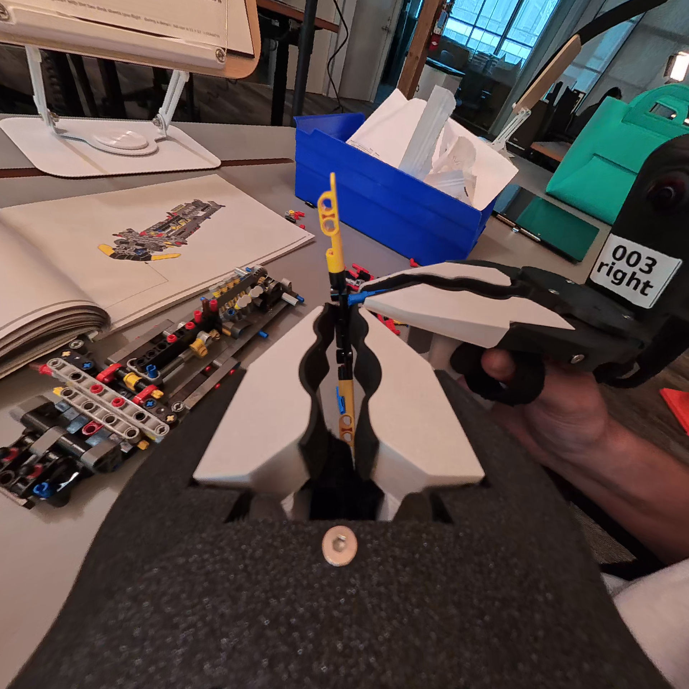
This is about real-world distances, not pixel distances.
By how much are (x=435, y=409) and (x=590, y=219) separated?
1235 millimetres

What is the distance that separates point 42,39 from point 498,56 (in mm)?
7145

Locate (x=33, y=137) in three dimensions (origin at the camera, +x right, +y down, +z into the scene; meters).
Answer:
(-0.391, -0.260, 0.363)

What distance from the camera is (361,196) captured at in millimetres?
407

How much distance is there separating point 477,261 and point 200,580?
0.20 metres

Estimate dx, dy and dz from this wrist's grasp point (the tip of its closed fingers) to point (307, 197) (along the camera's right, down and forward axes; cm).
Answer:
(-5.9, -21.8, 30.4)

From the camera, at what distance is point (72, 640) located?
4.3 cm

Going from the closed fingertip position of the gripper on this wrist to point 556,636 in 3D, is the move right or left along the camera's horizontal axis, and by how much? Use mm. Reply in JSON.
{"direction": "right", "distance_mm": 30}

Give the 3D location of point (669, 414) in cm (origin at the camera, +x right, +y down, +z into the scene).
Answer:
(173.3, 37.5, 154.3)

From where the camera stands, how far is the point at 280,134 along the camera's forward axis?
640 millimetres

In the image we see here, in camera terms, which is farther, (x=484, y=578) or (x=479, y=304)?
(x=479, y=304)

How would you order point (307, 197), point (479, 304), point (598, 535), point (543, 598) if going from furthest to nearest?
point (307, 197), point (598, 535), point (479, 304), point (543, 598)

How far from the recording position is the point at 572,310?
0.15 meters

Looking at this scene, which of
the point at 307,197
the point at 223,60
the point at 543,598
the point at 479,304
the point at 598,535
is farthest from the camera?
the point at 307,197

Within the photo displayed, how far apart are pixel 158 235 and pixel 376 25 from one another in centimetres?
573.3

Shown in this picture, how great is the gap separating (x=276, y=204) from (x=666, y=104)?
110.1cm

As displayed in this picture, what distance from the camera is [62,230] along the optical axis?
0.909ft

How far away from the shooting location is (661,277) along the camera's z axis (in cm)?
15.2

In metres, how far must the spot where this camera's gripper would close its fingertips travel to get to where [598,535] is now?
0.38

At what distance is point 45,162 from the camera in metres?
0.34

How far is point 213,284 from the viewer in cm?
28.8

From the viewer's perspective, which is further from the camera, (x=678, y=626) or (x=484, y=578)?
(x=678, y=626)

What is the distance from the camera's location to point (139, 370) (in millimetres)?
184

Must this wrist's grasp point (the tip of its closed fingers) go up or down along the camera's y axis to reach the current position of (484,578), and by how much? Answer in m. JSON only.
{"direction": "down", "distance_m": 0.052}

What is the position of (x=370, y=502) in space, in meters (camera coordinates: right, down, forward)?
(0.017, 0.103, 0.188)

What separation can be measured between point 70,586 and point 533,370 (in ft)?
0.81

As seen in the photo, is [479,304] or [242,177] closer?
[479,304]
